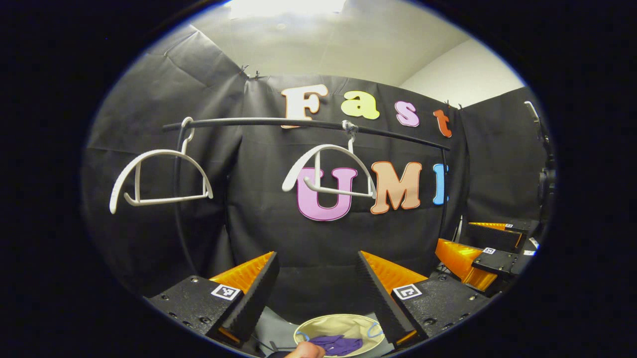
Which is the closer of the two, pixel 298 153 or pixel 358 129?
pixel 358 129

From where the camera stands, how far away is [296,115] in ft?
2.447

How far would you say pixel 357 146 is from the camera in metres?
0.731

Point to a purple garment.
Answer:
(338, 344)

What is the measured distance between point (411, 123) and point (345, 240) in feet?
2.820

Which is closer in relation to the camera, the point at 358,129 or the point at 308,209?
the point at 358,129

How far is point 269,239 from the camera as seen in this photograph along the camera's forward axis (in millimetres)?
661

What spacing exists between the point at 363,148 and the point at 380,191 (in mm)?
248

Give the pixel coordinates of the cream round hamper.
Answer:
(318, 328)

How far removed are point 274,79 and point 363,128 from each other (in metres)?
0.837

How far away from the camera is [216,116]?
527mm

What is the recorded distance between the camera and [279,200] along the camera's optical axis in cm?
69.0

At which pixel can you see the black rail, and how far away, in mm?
(259, 122), 278 mm

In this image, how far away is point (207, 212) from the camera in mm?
505

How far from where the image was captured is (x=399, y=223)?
71.7 centimetres

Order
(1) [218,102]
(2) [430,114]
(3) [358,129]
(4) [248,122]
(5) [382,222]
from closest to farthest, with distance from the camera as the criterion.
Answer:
1. (4) [248,122]
2. (3) [358,129]
3. (1) [218,102]
4. (5) [382,222]
5. (2) [430,114]

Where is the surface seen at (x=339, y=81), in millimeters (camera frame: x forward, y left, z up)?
(807, -139, 714)

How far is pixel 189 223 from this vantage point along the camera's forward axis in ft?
1.307

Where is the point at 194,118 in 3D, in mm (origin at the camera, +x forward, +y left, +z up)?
(408, 450, 262)

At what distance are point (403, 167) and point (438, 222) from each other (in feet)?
1.422
